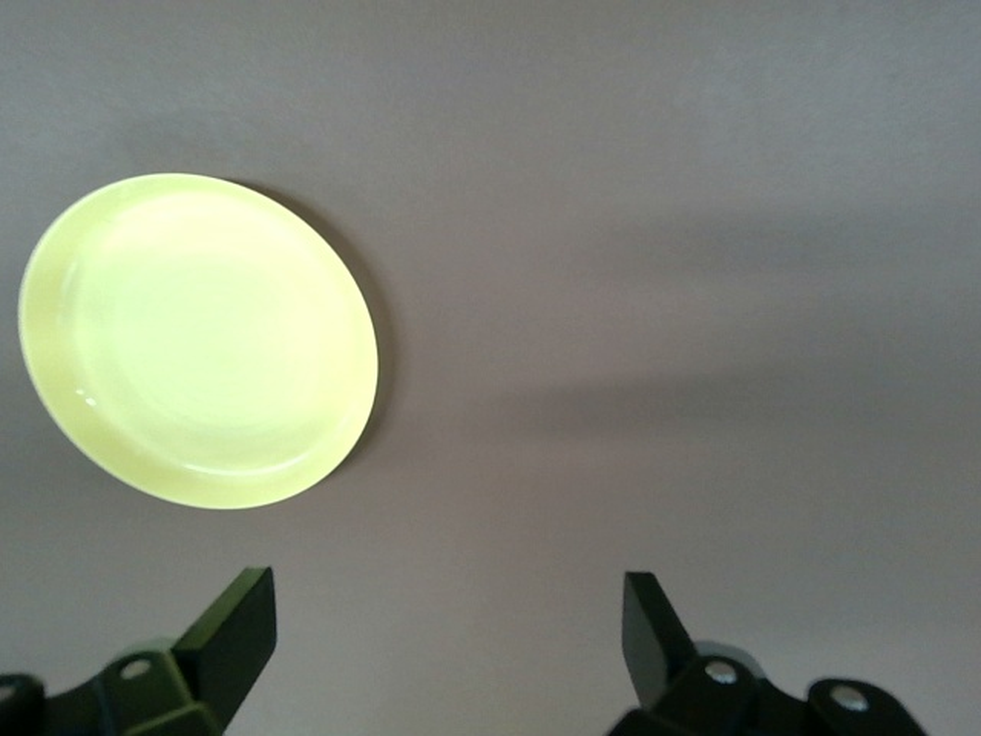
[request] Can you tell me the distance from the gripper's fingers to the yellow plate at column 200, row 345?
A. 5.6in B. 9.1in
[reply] B. 9.1in
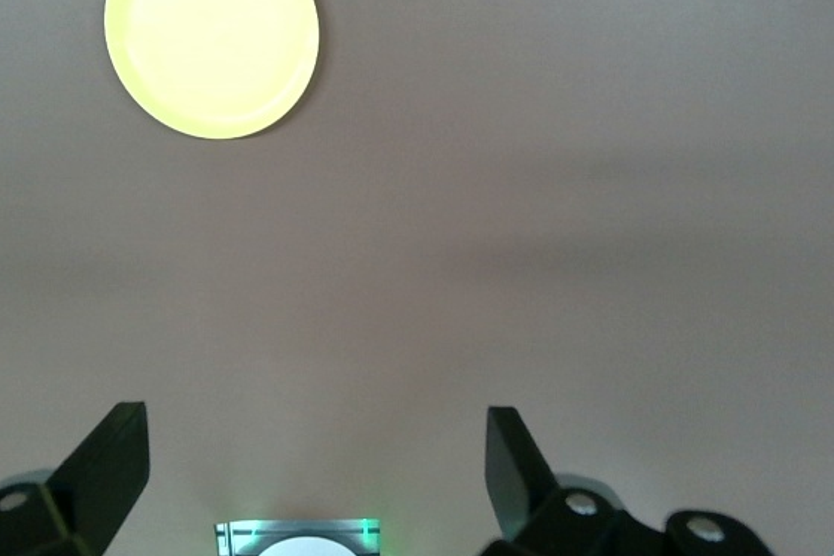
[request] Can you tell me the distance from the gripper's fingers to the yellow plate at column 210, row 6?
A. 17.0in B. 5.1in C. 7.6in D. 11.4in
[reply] A. 17.0in
